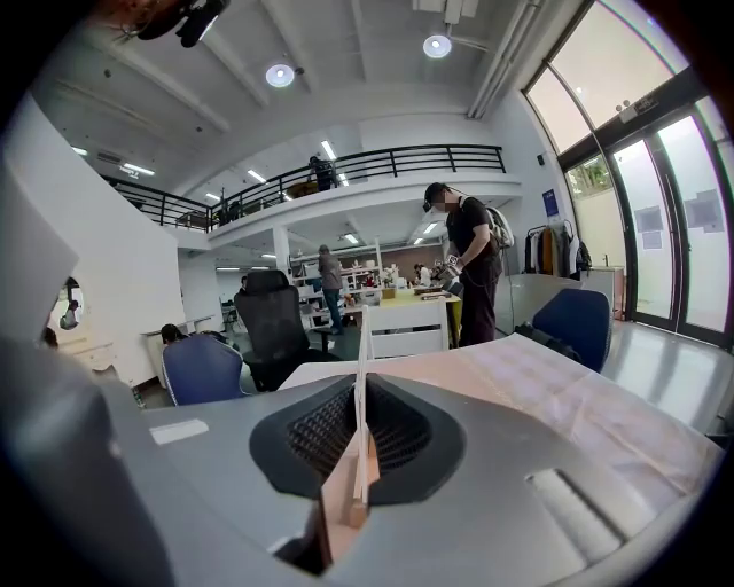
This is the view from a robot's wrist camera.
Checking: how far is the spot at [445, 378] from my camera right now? Approximately 348 mm
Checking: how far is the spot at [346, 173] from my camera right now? Approximately 3408 mm
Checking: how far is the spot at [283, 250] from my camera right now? Approximately 3459 mm
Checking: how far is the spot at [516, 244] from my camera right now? Approximately 3238 mm
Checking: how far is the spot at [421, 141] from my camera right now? Approximately 3133 mm
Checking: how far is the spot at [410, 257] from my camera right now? Approximately 7687 mm
